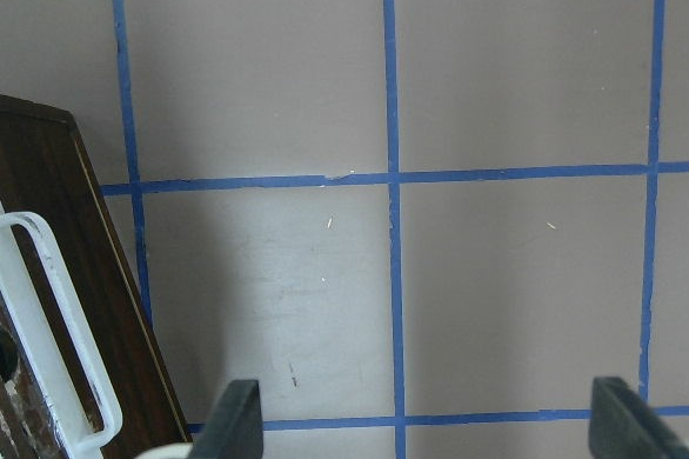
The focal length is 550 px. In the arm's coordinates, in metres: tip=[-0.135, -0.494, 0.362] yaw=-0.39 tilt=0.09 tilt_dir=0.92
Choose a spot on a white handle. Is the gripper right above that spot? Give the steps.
White handle: pixel (82, 444)
Where the gripper would land: (398, 252)
Offset right in the picture ≈ -0.214 m
Offset up in the picture ≈ -0.105 m
Picture right, in the arm's axes = (cos(yaw), sin(yaw)) = (cos(-0.39), sin(-0.39)) = (0.925, -0.380)
Picture up, in the arm's axes = (-sin(yaw), cos(yaw)) = (0.380, 0.925)
Move = offset right × picture right + offset up × picture up = -0.214 × (0.925, -0.380) + (-0.105) × (0.380, 0.925) = (-0.238, -0.016) m
Target = tip + move = (-0.135, -0.494) + (-0.238, -0.016) = (-0.373, -0.510) m
Length of the move = √((-0.238)² + (-0.016)²) = 0.239 m
Lined up (within 0.02 m)? 0.239 ≥ 0.02, so no
